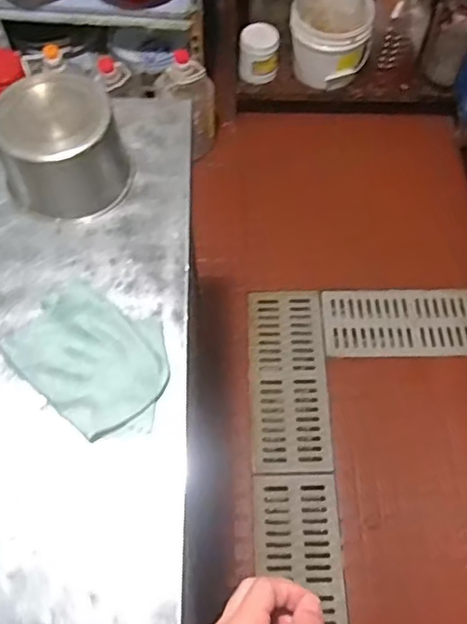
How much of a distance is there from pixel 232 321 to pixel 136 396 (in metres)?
1.01

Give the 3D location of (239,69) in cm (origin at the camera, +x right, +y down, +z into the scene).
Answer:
(2.4, -78.1, 185.7)

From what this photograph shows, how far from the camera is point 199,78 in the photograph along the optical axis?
5.378ft

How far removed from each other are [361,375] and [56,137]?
1100 millimetres

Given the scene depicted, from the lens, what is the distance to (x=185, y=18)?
5.375ft

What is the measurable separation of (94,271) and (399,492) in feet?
3.36

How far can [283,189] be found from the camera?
2.10 m

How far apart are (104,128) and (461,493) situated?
46.58 inches

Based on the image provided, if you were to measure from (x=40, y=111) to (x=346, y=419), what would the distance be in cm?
109.5

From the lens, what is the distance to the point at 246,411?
154.7 cm

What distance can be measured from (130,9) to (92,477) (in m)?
1.48

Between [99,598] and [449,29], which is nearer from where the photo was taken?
[99,598]

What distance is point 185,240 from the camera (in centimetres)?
78.1

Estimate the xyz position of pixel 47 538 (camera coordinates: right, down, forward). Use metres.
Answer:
(-0.190, 0.233, 0.610)

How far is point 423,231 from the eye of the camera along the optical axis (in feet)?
6.75

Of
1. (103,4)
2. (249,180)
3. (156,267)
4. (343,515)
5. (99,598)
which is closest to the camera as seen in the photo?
(99,598)

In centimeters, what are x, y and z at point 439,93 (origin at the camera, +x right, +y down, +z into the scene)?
(67.5, -71.2, 186.1)

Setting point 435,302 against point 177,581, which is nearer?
point 177,581

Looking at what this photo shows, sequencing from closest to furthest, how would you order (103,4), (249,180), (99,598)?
(99,598), (103,4), (249,180)

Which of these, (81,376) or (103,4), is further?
(103,4)

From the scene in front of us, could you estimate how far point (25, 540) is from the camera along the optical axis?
0.61m

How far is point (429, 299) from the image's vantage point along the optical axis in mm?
1696

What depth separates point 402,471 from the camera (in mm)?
1448
